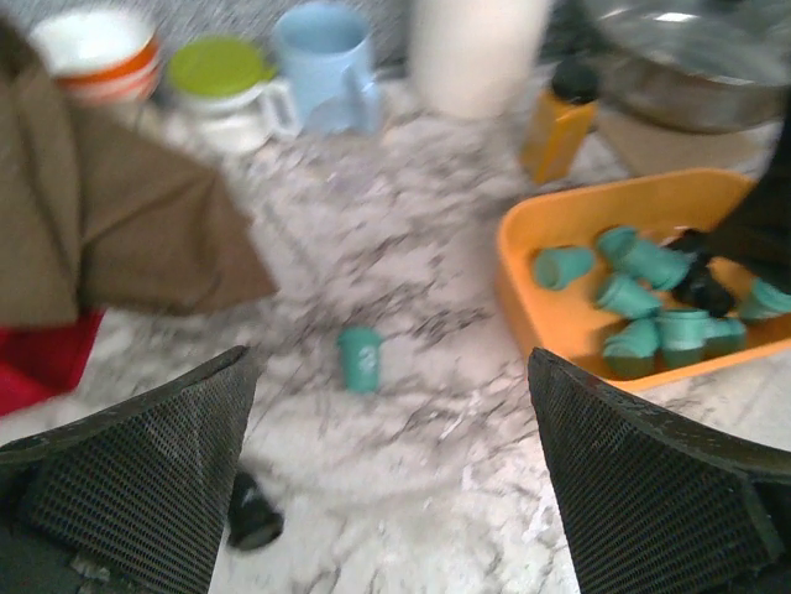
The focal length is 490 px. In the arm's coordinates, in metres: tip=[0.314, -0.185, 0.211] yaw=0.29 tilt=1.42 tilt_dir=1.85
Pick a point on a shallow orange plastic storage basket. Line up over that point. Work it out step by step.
Shallow orange plastic storage basket: pixel (561, 322)
Where the gripper would land: (370, 482)
Gap right in the picture ≈ 0.153 m
Gap up in the picture ≈ 0.124 m
Picture right, in the arm's axes = (cos(yaw), sin(yaw)) = (cos(0.29), sin(0.29)) = (0.958, 0.286)
Picture up, in the arm's axes = (-sin(yaw), cos(yaw)) = (-0.286, 0.958)
Move = gap right × picture right + gap up × picture up = 0.153 × (0.958, 0.286) + 0.124 × (-0.286, 0.958) = (0.111, 0.163) m
New position = tip + move = (0.314, -0.185) + (0.111, 0.163) = (0.425, -0.022) m
Length of the move = √(0.111² + 0.163²) = 0.197 m
Lined up before moving (within 0.02 m)? 0.197 ≥ 0.02, so no
